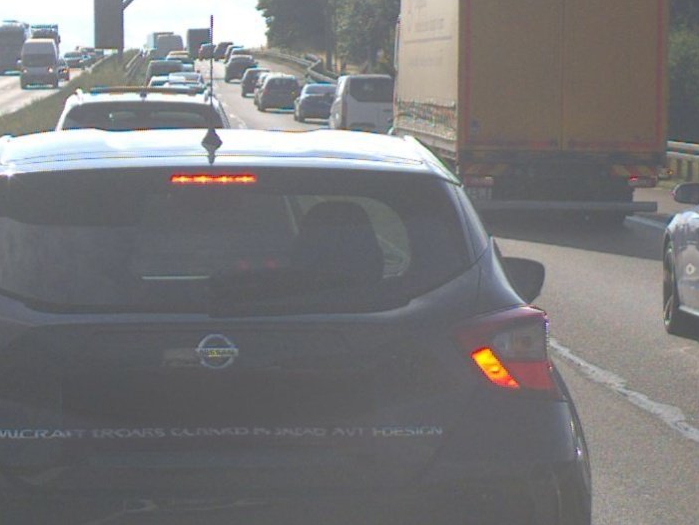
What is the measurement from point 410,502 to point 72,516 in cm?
74

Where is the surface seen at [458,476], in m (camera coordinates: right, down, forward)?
(0.24, 0.47, 7.53)

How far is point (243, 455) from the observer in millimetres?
7591

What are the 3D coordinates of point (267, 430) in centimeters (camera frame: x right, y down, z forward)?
(-18, 36, 743)

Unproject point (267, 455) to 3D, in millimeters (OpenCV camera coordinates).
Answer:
(-181, 422, 7562)

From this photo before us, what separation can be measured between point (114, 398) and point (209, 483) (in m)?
0.27

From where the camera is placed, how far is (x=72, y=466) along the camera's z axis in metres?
7.48

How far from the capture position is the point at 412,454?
24.4ft

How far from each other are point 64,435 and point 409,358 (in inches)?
30.7

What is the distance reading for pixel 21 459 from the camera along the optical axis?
7474 millimetres

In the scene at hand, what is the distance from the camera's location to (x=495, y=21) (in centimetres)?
4068

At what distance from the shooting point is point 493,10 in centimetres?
4065

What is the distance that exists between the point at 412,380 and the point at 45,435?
0.82 metres

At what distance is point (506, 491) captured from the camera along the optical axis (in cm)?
753

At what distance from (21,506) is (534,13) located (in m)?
33.9

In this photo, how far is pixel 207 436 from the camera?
736 centimetres

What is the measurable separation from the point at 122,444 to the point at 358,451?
1.72ft

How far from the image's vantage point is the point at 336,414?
24.6ft
